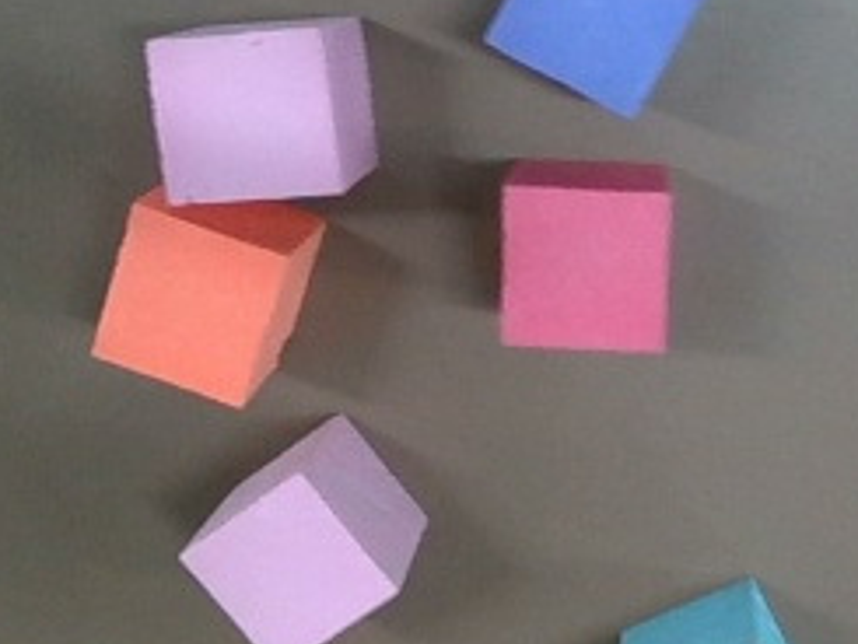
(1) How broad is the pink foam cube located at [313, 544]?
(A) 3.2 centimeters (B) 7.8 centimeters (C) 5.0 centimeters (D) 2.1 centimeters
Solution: (B) 7.8 centimeters
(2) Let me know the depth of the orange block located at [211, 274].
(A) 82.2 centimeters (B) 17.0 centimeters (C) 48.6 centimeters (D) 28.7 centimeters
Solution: (C) 48.6 centimeters
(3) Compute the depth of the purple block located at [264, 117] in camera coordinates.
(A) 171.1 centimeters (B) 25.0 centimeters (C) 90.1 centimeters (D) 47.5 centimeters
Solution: (D) 47.5 centimeters
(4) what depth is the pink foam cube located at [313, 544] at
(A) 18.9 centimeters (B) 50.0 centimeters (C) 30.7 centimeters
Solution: (B) 50.0 centimeters
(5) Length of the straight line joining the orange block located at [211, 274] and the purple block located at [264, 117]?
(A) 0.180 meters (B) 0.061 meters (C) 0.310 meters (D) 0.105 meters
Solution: (B) 0.061 meters
